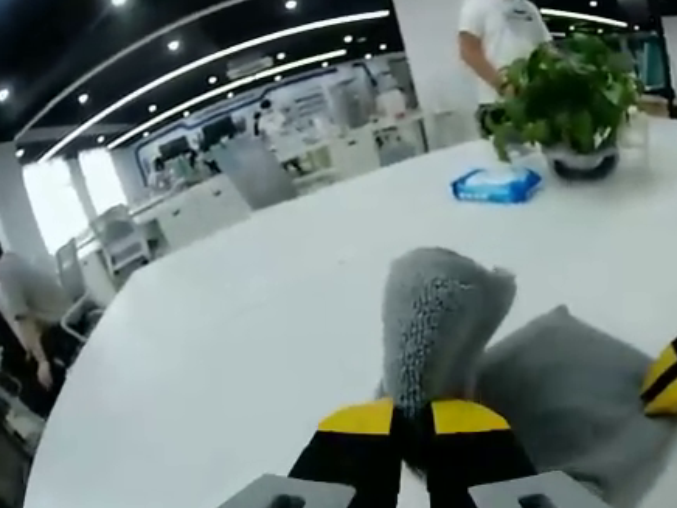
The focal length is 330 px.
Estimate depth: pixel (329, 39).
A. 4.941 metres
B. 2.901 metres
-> A
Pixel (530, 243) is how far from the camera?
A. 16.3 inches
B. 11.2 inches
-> A
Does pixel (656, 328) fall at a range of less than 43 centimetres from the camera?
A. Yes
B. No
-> A
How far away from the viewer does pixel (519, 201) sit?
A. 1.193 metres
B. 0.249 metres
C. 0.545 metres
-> C
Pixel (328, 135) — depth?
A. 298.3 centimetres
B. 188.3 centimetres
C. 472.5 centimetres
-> A
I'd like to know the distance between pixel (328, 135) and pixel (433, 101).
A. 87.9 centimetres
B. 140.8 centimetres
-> B
